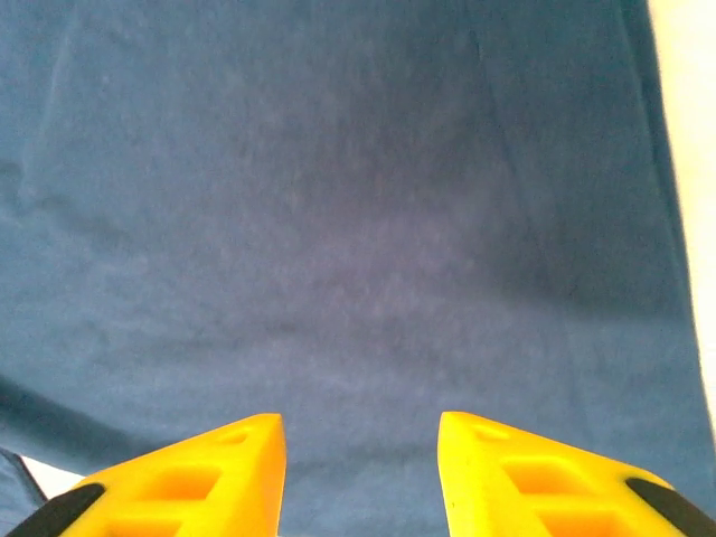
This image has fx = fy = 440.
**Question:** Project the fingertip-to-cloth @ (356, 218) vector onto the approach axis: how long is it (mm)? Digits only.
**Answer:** 47

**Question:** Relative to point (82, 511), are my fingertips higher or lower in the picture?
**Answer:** higher

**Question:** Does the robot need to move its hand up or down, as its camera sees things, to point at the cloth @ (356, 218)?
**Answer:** up

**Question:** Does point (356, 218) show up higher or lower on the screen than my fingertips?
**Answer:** higher

